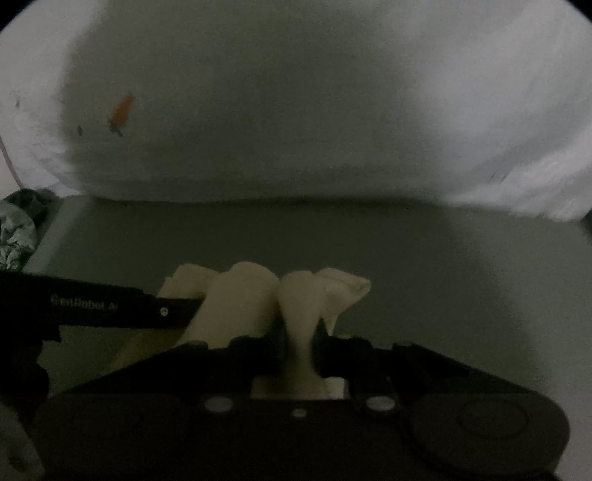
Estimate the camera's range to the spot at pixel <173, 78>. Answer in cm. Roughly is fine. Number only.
28

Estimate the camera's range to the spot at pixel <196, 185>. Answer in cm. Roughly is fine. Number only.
40

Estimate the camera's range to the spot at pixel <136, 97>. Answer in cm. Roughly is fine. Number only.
30

